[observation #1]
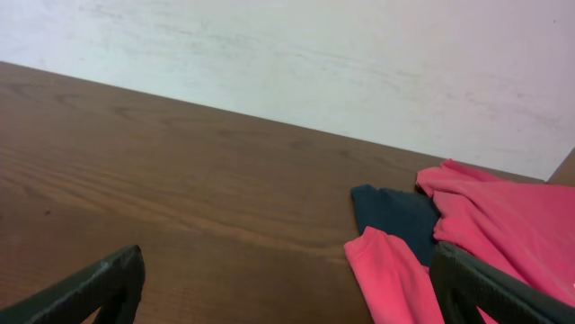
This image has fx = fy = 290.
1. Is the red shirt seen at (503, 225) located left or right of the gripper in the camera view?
right
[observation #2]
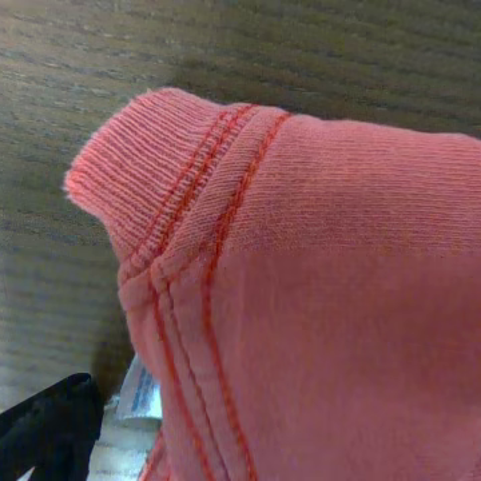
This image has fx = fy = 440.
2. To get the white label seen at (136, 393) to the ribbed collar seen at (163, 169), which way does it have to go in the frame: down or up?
up
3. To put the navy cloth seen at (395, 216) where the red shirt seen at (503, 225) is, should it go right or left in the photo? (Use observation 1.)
right
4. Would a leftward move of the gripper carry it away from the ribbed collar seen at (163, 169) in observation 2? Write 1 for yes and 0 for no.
0
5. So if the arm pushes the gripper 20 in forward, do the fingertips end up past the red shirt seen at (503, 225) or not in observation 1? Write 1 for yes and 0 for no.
1
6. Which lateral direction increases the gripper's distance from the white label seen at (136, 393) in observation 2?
right
